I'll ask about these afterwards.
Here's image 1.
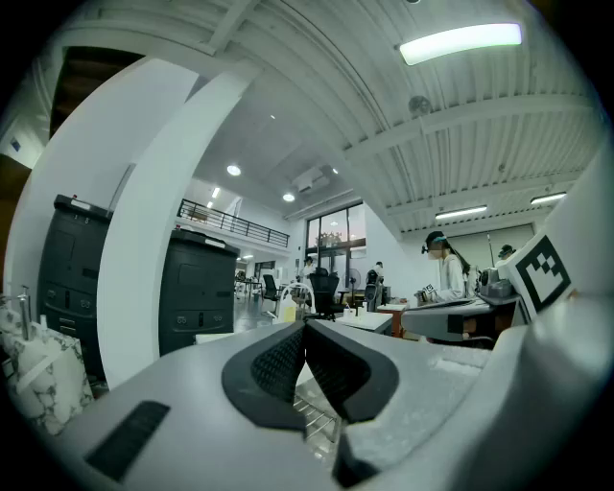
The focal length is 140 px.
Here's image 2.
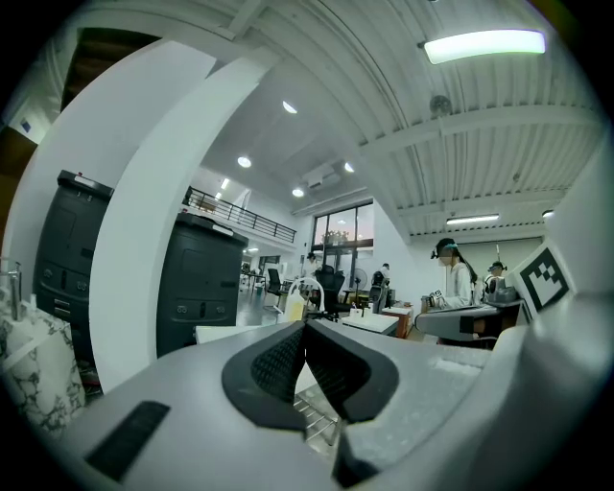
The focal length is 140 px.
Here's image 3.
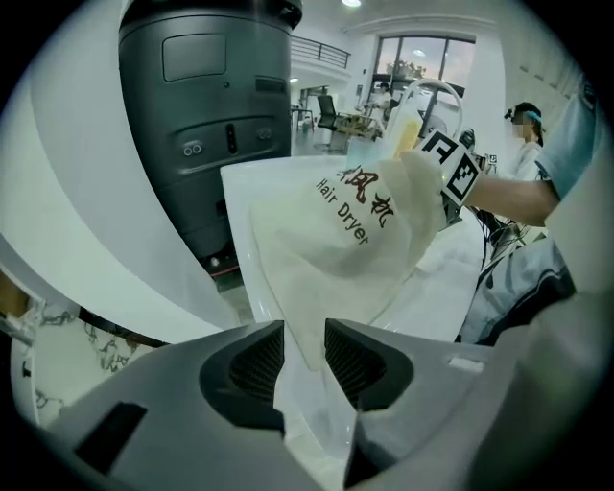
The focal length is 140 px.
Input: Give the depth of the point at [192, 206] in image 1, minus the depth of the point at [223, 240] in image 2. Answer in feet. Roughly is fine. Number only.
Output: 13
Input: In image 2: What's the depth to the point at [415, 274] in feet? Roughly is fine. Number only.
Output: 12
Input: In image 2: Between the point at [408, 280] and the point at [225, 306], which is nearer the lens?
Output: point at [225, 306]
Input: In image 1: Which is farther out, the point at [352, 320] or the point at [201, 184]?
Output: point at [201, 184]
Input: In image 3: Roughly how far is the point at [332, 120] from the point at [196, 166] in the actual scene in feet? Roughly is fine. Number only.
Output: 9
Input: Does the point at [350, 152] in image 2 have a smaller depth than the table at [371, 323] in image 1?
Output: no
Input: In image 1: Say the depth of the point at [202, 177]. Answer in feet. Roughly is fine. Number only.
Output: 16
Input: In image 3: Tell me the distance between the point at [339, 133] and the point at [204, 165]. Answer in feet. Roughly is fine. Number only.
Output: 10
